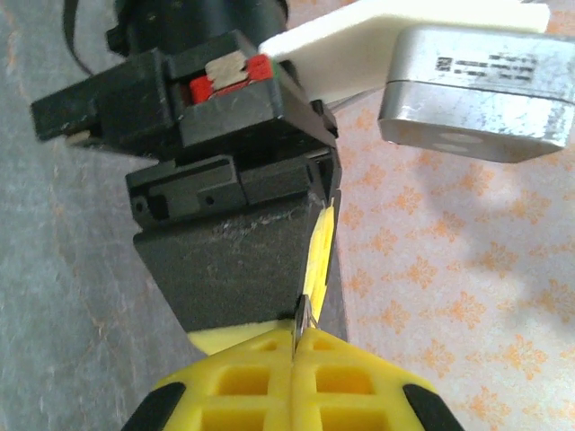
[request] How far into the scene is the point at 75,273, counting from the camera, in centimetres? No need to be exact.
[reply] 35cm.
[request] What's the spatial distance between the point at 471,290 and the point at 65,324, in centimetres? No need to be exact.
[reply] My estimate is 56cm.
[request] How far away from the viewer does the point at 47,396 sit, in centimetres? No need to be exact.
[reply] 30cm, roughly.
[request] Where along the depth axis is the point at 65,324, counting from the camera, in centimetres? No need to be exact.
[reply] The depth is 33cm.
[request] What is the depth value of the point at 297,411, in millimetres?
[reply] About 57mm.
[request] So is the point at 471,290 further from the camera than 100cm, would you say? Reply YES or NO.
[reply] NO
